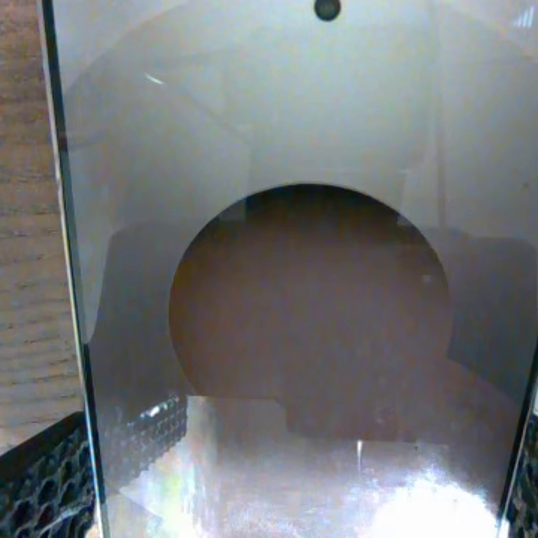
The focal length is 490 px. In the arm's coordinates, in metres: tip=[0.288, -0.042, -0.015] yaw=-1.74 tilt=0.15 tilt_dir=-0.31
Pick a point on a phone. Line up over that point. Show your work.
Phone: pixel (323, 150)
Spot straight below the gripper: (297, 441)
Offset right in the picture ≈ 0.005 m
Offset up in the picture ≈ 0.057 m
Picture right, in the arm's axes = (cos(yaw), sin(yaw)) = (cos(-1.74), sin(-1.74)) = (-0.168, -0.986)
Picture up, in the arm's axes = (-sin(yaw), cos(yaw)) = (0.986, -0.168)
Move = offset right * picture right + offset up * picture up = 0.005 * (-0.168, -0.986) + 0.057 * (0.986, -0.168) = (0.055, -0.015) m
Goal = tip + move = (0.288, -0.042) + (0.055, -0.015) = (0.343, -0.057) m
Distance to move = sqrt(0.055^2 + (-0.015)^2) = 0.057 m
Lined up already (within 0.02 m)? 0.057 >= 0.02, so no
